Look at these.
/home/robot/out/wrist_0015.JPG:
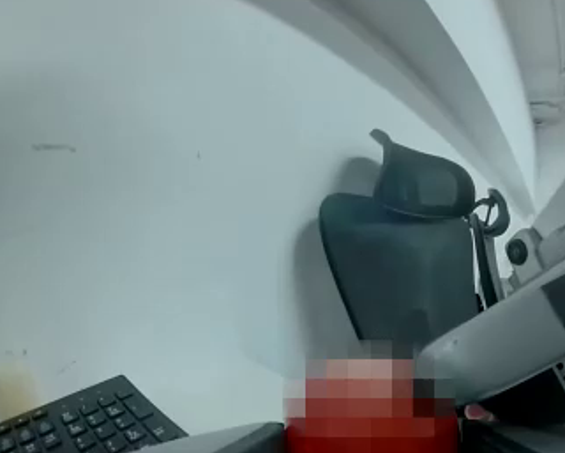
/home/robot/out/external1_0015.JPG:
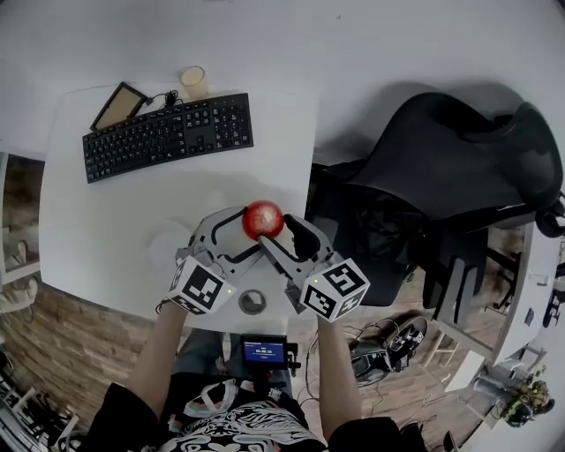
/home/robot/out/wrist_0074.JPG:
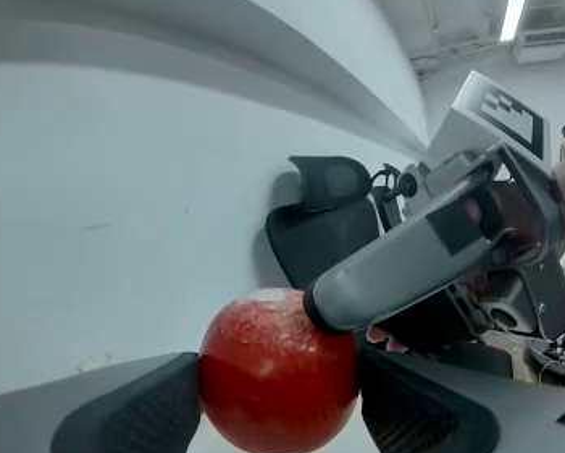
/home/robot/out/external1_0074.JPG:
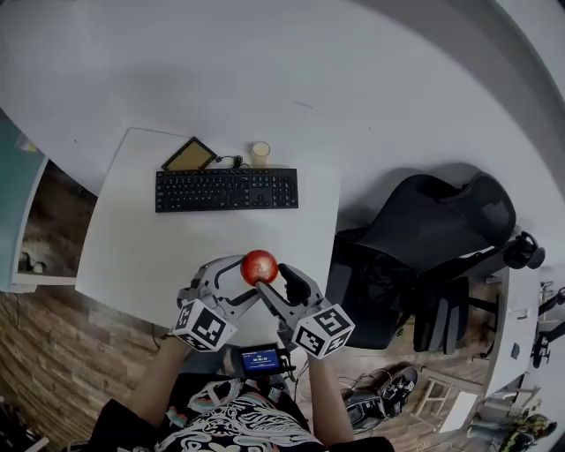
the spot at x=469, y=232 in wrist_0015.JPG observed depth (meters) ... 0.656
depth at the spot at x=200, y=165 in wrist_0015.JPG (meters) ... 0.393
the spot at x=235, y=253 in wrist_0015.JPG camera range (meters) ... 0.411
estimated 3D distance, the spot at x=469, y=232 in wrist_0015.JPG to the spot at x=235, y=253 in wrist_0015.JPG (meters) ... 0.648
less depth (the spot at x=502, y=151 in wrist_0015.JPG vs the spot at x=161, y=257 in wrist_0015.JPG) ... spot at x=161, y=257 in wrist_0015.JPG
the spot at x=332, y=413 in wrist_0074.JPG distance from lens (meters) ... 0.074
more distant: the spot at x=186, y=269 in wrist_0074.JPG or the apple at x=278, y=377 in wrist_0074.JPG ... spot at x=186, y=269 in wrist_0074.JPG
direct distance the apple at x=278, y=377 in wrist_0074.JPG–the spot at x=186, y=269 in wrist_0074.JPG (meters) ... 0.451
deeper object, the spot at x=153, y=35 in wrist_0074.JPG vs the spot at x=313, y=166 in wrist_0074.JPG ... spot at x=313, y=166 in wrist_0074.JPG
